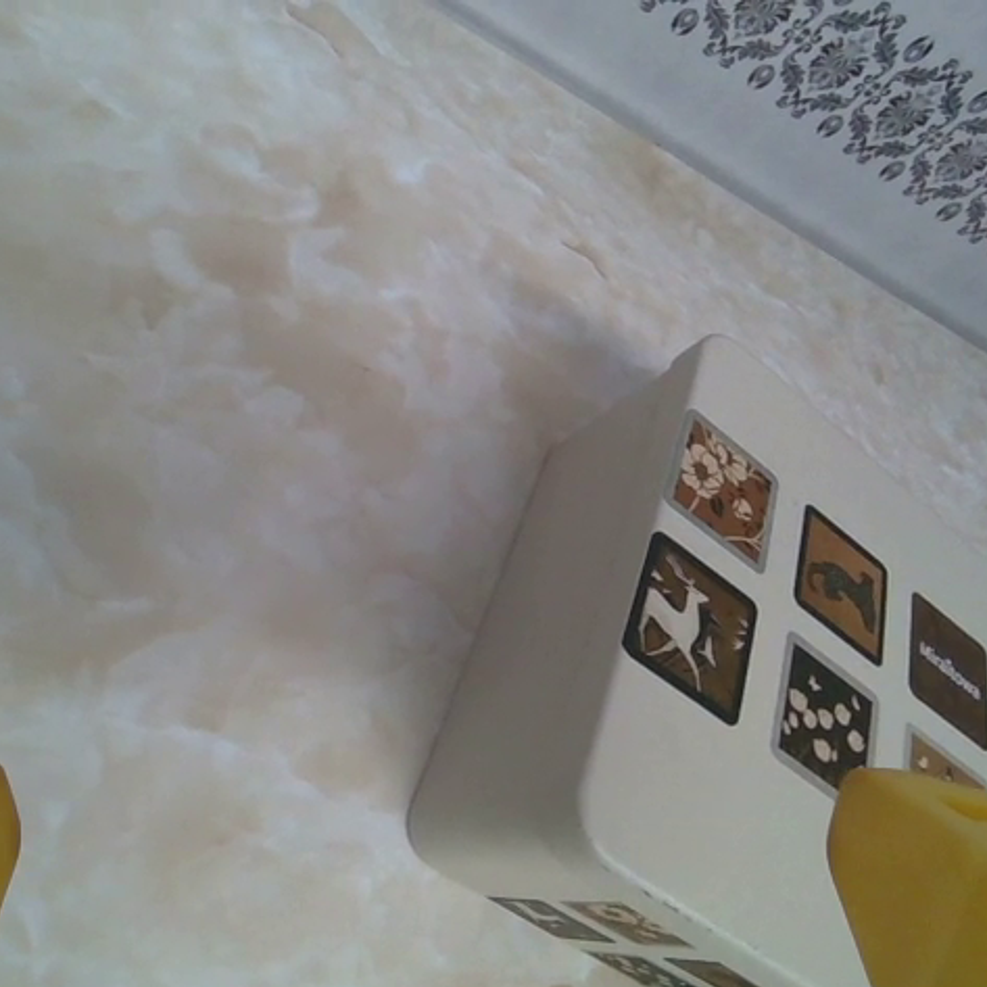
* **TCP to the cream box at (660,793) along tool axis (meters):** 0.070
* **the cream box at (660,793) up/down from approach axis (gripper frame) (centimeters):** down: 6.9
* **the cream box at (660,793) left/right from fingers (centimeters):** right: 5.4
